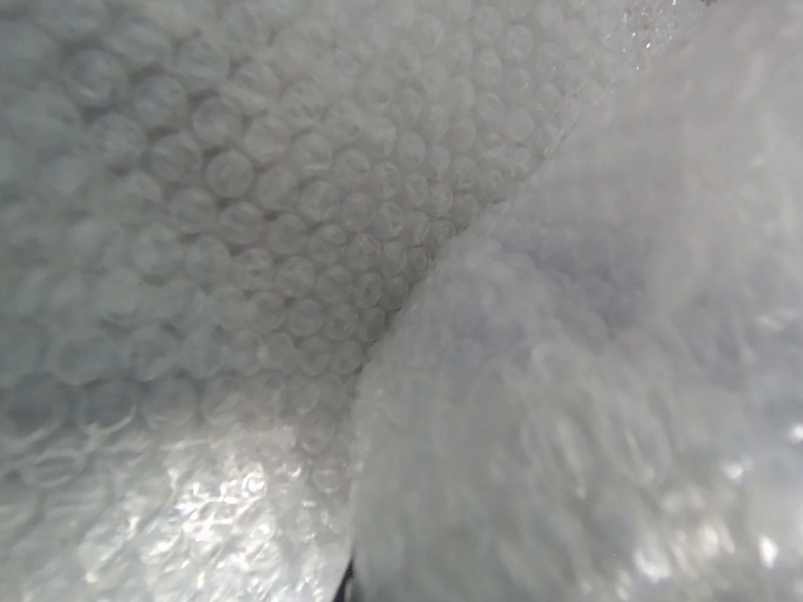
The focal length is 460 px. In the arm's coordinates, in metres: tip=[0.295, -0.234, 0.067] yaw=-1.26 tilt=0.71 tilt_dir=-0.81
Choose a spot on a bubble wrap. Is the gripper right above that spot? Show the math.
Bubble wrap: pixel (169, 73)
Where the gripper would land: (346, 411)
Offset right in the picture ≈ -0.036 m
Offset up in the picture ≈ 0.082 m
Picture right, in the arm's axes = (cos(yaw), sin(yaw)) = (cos(-1.26), sin(-1.26)) = (0.306, -0.952)
Picture up, in the arm's axes = (-sin(yaw), cos(yaw)) = (0.952, 0.306)
Move = offset right × picture right + offset up × picture up = -0.036 × (0.306, -0.952) + 0.082 × (0.952, 0.306) = (0.067, 0.059) m
Target = tip + move = (0.295, -0.234) + (0.067, 0.059) = (0.362, -0.175) m
Length of the move = √(0.067² + 0.059²) = 0.089 m
Lined up (within 0.02 m)? 0.089 ≥ 0.02, so no
